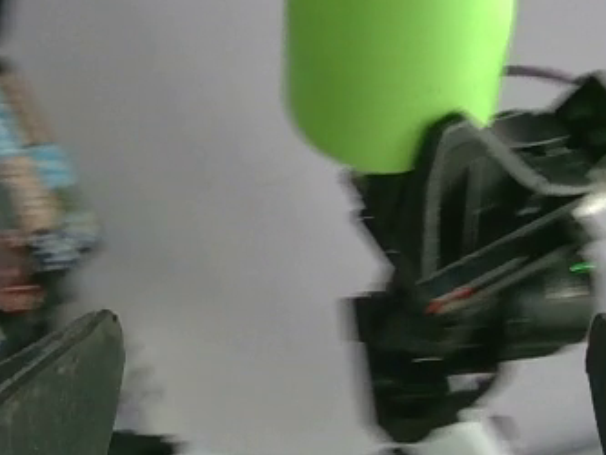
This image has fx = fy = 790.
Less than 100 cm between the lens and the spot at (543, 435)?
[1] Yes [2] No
[1]
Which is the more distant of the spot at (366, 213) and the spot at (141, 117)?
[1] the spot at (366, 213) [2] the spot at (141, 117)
[2]
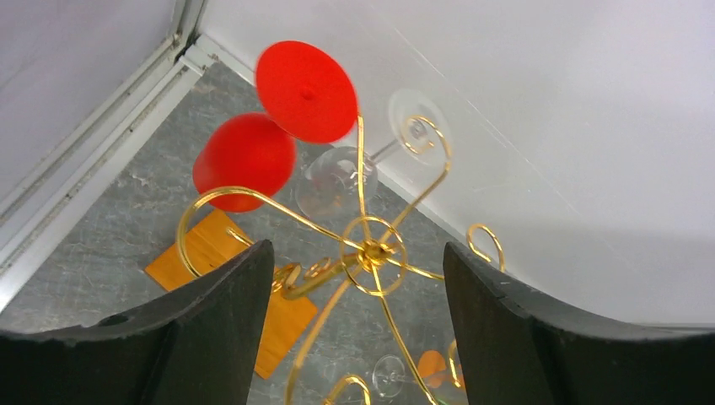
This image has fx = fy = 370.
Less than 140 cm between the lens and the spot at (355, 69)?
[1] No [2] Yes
[2]
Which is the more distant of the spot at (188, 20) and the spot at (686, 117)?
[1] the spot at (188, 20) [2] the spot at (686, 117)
[1]
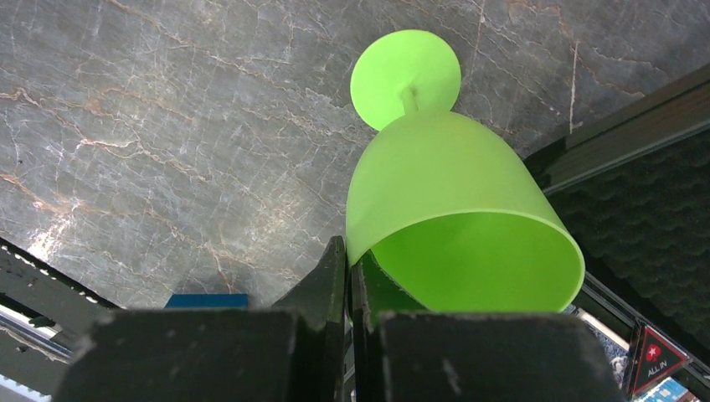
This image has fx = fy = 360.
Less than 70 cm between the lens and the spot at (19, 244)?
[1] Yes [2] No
[1]
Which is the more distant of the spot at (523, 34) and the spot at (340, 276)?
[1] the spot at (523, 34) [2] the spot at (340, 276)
[1]
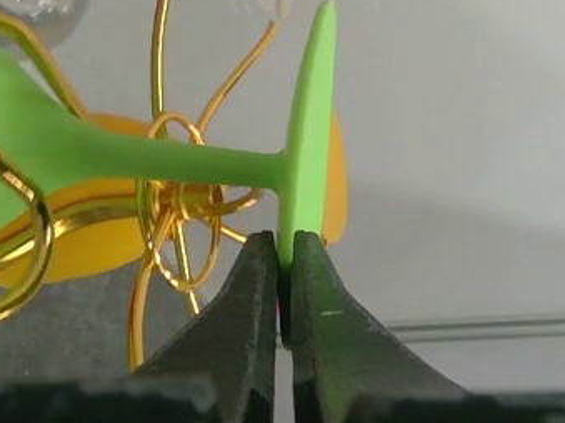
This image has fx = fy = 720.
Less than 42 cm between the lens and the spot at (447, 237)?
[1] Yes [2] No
[2]
